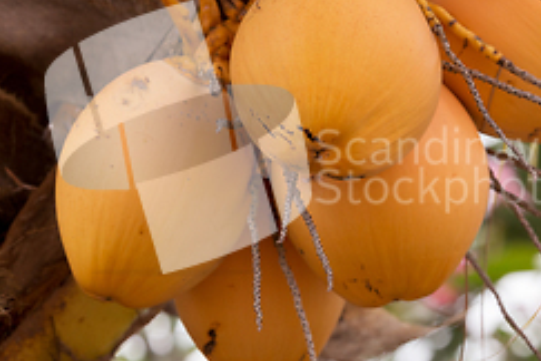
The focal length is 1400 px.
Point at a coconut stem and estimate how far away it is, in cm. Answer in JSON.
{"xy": [308, 337], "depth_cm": 111.6}
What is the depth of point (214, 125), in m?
1.165
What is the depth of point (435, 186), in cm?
114.9
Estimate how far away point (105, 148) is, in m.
1.149
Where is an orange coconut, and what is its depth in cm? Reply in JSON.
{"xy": [119, 194], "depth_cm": 114.9}
